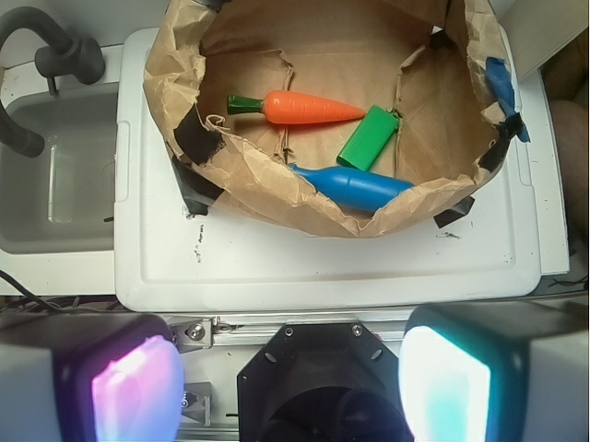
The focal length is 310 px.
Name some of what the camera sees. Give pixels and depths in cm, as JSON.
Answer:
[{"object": "blue bottle", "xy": [359, 187], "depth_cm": 25.9}, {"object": "white tray", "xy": [313, 267], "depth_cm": 28.9}, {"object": "orange carrot", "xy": [309, 108], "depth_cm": 27.1}, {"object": "crumpled brown paper enclosure", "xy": [268, 189], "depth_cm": 17.1}, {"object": "green block", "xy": [368, 137], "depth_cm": 27.5}]

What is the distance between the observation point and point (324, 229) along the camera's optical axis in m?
0.175

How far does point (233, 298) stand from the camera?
28.9cm

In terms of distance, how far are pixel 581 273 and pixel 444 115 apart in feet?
0.718

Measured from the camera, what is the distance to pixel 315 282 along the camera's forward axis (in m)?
0.288

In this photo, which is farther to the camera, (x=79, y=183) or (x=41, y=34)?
(x=79, y=183)

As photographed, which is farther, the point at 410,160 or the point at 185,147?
the point at 410,160

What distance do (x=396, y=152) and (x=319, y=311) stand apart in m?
0.167

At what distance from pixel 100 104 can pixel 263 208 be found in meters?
0.284

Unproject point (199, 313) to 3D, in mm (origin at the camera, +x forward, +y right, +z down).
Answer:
(293, -78, 85)

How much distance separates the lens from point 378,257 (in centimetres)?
28.8

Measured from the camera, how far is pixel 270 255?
0.957ft

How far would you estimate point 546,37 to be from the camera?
252mm

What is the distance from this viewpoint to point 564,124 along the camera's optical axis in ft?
0.981

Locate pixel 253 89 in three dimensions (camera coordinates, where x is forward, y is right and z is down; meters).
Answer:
(0.299, -0.026, -0.135)

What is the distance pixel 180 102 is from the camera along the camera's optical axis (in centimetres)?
18.2

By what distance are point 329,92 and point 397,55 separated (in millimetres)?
81

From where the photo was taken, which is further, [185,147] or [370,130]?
[370,130]
